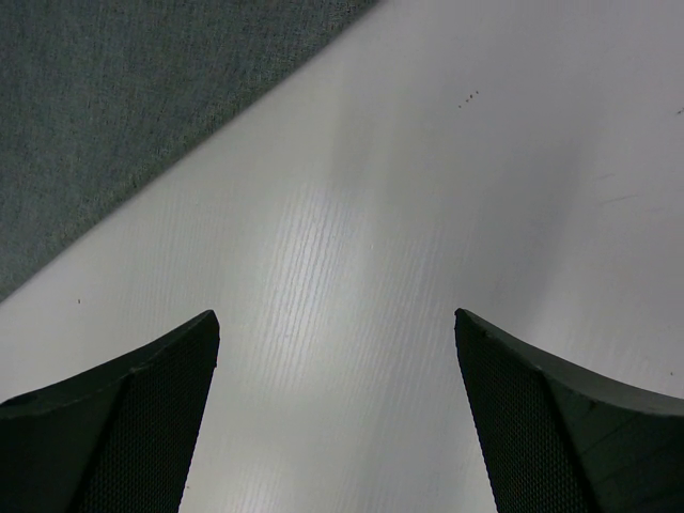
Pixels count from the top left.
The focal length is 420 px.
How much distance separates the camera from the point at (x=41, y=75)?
34.3 centimeters.
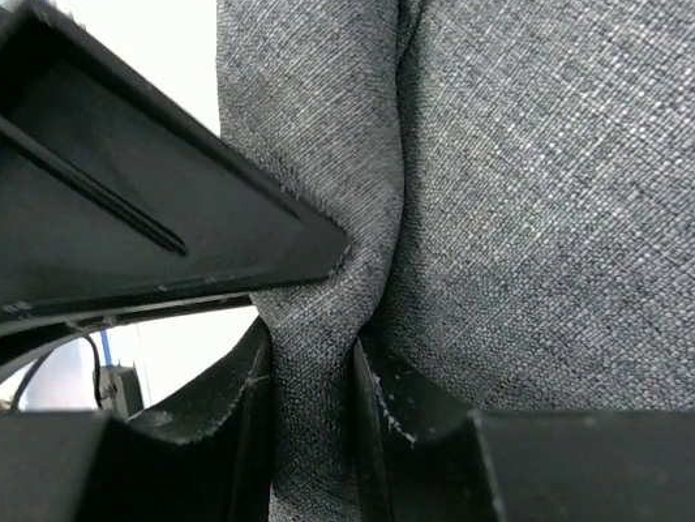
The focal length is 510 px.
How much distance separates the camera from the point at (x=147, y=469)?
4.3 centimeters.
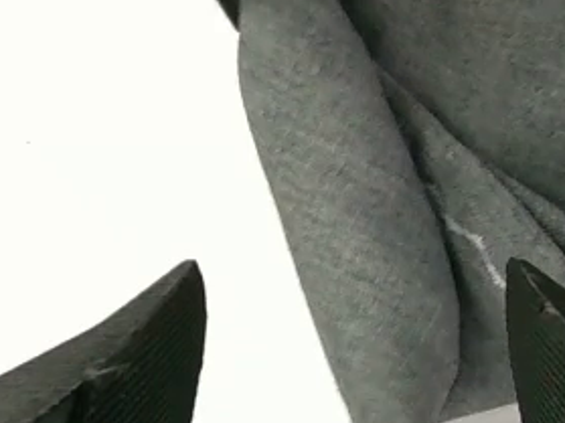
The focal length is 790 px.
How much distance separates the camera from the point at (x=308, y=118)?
22.2 centimeters.
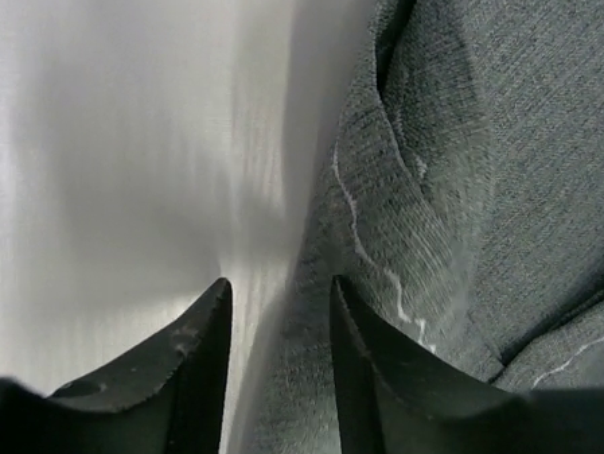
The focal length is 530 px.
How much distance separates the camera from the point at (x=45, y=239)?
12.6 centimeters.
